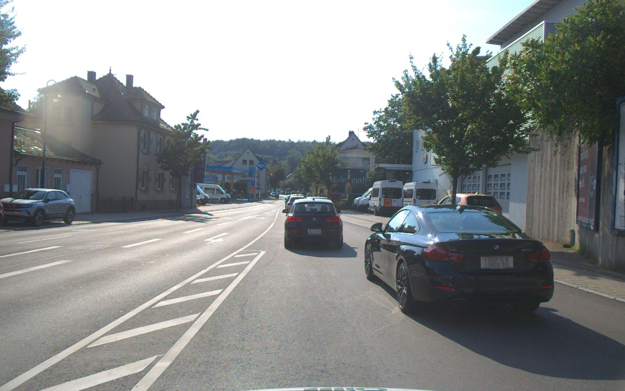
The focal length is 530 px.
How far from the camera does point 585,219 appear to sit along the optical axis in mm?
14359

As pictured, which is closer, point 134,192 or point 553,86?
point 553,86

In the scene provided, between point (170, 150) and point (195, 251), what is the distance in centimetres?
2779

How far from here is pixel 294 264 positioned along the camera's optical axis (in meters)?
11.8

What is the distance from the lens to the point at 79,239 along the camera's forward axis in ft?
56.7

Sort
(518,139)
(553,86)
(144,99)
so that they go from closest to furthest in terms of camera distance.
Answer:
(553,86) < (518,139) < (144,99)

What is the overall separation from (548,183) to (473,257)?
1630 centimetres

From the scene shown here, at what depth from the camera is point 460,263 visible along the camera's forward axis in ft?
19.8

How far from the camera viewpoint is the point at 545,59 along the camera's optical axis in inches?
472

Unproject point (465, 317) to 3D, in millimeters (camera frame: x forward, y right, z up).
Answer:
(5764, 1616, -1309)

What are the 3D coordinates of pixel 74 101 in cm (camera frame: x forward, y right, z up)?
(3866, -1789, 636)

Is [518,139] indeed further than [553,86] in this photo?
Yes

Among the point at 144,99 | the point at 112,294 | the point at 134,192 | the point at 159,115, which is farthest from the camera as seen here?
the point at 159,115

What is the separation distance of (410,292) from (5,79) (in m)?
17.2

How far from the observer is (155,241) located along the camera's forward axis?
17.2m

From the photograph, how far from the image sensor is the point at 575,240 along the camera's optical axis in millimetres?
17043

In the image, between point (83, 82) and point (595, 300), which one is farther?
point (83, 82)

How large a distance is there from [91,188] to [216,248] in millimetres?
21830

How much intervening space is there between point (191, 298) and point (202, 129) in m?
36.5

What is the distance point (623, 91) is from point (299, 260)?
8.54 metres

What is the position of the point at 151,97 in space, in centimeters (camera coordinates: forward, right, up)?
(4593, -1448, 791)

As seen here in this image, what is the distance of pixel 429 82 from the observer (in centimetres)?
1827

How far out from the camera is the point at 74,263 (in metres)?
11.5
